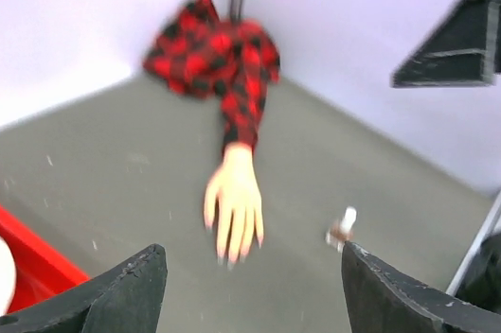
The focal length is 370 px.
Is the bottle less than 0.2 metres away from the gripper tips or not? no
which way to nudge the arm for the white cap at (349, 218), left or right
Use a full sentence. In the photo, the white cap at (349, 218) is found to the right of the gripper.
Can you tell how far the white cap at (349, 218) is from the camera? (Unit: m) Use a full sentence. The white cap at (349, 218) has a depth from the camera of 0.564 metres.
